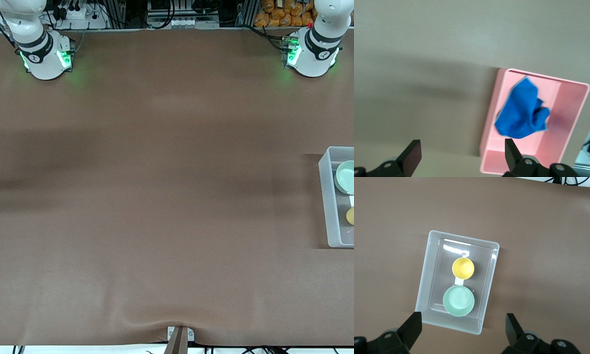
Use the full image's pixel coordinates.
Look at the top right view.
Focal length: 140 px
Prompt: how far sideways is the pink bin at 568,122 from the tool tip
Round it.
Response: Right by 0.30 meters

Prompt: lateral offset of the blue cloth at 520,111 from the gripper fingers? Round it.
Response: Right by 0.16 meters

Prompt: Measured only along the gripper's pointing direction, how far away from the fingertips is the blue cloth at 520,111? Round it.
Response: 0.29 meters

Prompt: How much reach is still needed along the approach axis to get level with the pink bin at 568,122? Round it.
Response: 0.26 meters

